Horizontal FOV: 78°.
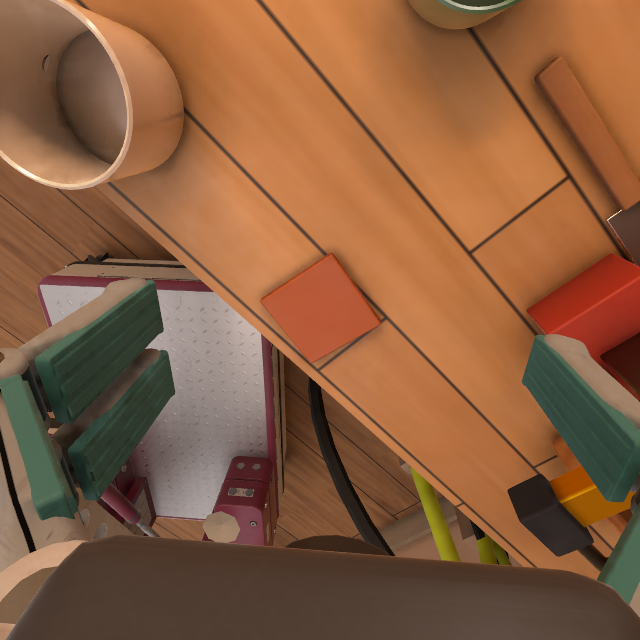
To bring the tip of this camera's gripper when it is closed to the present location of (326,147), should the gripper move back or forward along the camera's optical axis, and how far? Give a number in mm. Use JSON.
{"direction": "forward", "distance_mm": 138}

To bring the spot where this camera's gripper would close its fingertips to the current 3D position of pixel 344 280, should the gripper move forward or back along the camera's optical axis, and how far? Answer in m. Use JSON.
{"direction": "forward", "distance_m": 0.173}

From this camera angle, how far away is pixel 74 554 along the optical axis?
2.1 cm

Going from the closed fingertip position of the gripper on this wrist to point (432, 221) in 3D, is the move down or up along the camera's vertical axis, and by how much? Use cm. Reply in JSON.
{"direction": "up", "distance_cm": 8.1}

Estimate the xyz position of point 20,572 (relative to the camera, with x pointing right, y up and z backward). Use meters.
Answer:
(-0.033, -0.028, -0.043)

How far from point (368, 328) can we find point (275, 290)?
0.268 ft

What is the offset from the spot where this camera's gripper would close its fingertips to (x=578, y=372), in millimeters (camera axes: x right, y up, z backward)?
(61, -4, 27)

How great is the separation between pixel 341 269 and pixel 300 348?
0.079 meters

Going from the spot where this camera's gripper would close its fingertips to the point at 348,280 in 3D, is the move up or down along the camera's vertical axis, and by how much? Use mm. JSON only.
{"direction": "up", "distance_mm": 40}

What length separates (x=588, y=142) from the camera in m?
0.250

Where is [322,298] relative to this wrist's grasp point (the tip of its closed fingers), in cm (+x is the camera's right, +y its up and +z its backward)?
(-0.6, 2.7, -18.1)

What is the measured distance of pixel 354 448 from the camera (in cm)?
135.4

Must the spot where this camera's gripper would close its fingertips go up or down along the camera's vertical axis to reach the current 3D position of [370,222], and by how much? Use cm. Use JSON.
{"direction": "up", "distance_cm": 8.2}

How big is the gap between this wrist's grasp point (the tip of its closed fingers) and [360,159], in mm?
186

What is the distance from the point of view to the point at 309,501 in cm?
149.2

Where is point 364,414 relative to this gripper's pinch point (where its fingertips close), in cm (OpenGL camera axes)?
(3.5, -8.0, -24.0)

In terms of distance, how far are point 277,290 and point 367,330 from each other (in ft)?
0.263

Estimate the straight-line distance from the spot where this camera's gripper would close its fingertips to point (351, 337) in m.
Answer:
0.196

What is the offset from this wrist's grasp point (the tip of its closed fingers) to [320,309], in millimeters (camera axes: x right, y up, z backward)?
(-7, 18, -185)

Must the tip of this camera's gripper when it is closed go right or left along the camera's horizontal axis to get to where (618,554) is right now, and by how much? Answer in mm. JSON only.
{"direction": "right", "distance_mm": 39}
